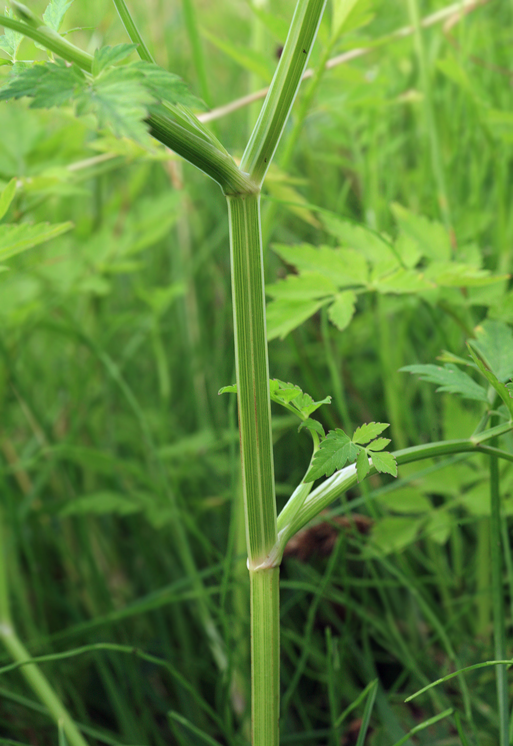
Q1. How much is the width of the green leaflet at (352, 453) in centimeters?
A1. 1.8 cm

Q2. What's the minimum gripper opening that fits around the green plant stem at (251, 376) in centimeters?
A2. 1.0 cm

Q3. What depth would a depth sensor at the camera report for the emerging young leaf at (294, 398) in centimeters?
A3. 28.0 cm

